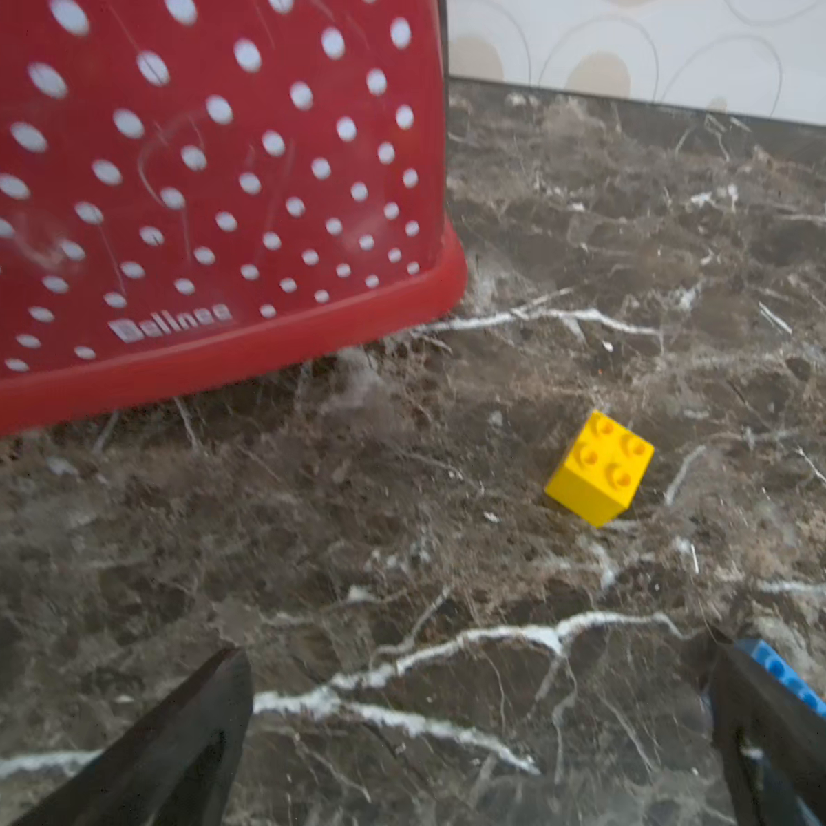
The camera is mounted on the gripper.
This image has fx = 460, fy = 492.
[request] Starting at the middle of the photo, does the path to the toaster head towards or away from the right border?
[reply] away from
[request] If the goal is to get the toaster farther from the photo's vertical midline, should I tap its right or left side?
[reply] right
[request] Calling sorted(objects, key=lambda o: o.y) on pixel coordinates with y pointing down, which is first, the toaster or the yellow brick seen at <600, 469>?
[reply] the toaster
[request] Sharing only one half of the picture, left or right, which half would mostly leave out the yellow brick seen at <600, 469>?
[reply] left
